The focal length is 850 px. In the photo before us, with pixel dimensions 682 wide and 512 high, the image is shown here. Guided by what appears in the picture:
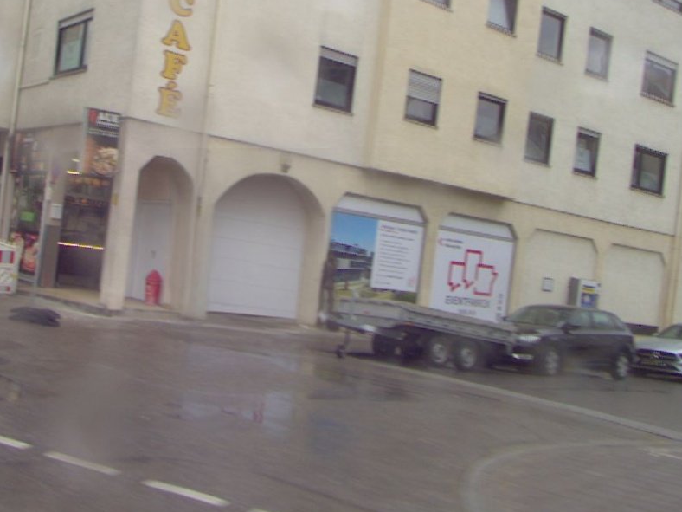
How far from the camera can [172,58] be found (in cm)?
1639

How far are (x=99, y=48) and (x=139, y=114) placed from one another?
2226mm

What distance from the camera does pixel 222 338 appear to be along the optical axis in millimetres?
15702

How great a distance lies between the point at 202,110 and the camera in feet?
55.6

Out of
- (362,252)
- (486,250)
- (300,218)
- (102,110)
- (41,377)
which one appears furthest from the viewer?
(486,250)

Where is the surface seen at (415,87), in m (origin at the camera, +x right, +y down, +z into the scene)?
(1.68, -3.81, 20.68)

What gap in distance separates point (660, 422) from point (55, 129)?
13.1 m

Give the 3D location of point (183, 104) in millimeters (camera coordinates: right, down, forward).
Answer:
(-3144, -2887, 16645)

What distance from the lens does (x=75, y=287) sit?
20.1 metres

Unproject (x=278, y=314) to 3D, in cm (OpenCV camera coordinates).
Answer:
(-141, 125, 1884)

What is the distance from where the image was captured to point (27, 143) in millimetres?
19638

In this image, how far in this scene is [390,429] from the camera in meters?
8.34

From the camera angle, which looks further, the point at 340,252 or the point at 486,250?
the point at 486,250

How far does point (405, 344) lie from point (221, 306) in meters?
3.95

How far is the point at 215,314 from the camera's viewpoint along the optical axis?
691 inches

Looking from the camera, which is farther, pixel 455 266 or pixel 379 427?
pixel 455 266

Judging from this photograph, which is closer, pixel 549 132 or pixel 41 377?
pixel 41 377

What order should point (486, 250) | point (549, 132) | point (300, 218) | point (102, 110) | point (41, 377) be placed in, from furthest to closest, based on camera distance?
point (549, 132), point (486, 250), point (300, 218), point (102, 110), point (41, 377)

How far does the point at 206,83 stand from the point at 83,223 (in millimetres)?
12638

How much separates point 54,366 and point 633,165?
2249 cm

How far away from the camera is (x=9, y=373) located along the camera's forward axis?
26.1ft

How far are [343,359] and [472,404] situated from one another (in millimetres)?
4369

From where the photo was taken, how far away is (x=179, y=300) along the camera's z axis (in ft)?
55.7
